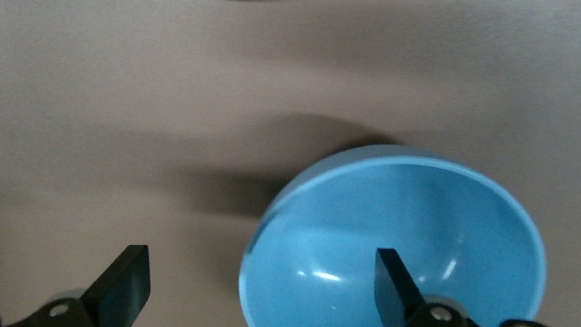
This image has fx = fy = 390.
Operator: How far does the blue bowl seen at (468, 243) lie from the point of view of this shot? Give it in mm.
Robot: around 203 mm
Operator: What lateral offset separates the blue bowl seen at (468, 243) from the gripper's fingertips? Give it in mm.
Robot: 106 mm right
